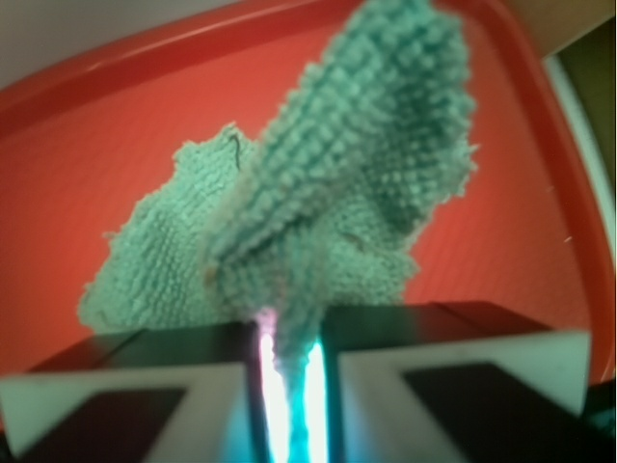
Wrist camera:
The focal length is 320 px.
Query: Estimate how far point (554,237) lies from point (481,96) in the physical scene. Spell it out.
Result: Ten centimetres.
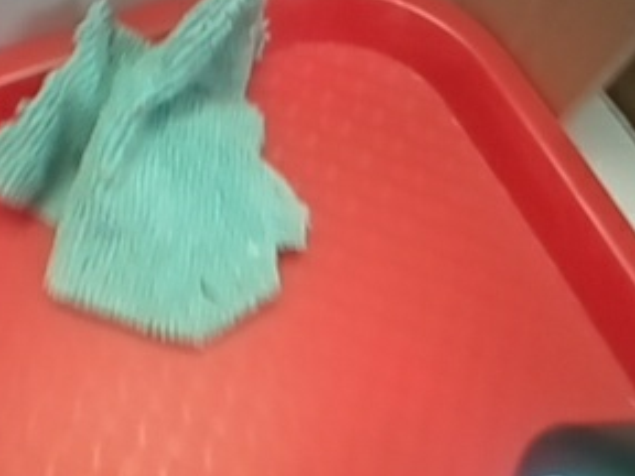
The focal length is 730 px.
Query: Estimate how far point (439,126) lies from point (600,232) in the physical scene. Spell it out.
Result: Six centimetres.
